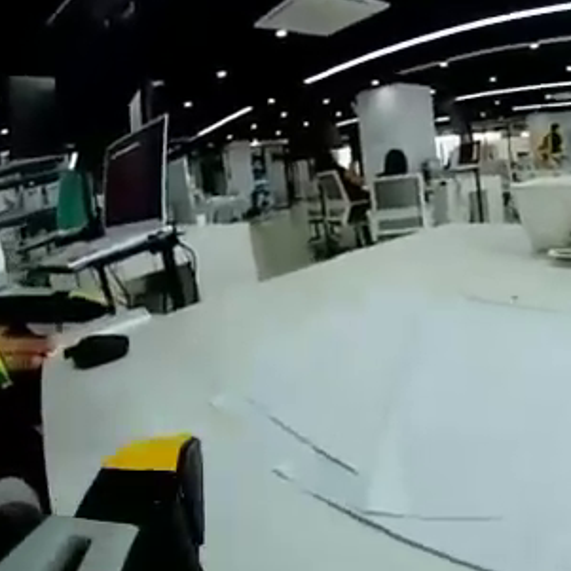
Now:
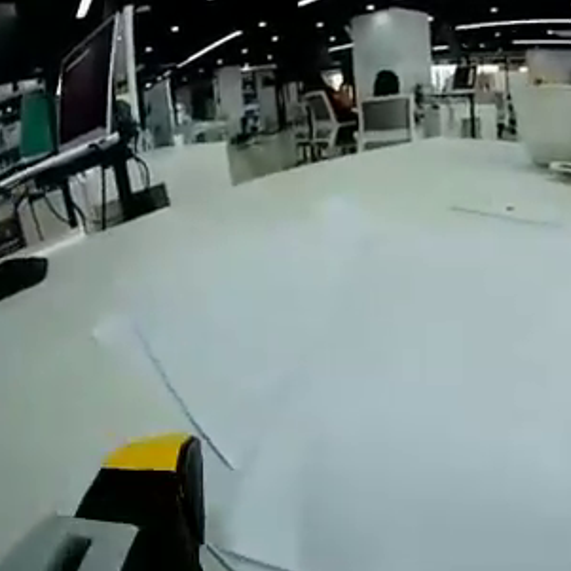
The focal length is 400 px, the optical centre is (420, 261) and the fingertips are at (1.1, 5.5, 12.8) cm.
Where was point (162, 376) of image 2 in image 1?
[293, 434]
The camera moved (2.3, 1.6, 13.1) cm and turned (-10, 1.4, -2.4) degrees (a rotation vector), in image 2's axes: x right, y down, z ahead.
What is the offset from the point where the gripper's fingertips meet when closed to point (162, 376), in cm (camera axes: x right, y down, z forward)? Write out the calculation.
Match in image 1: (293, 434)
Lens distortion: too large to triangulate
Estimated depth ≈ 19.0 cm
Right of the camera ≈ -15.0 cm
Down from the camera ≈ 6.7 cm
From the fingertips = (right, down, depth) - fingertips = (-15.0, 6.7, 19.0) - (1.1, 5.5, 12.8) = (-16.1, 1.2, 6.2) cm
Is that point where the fingertips would close? no
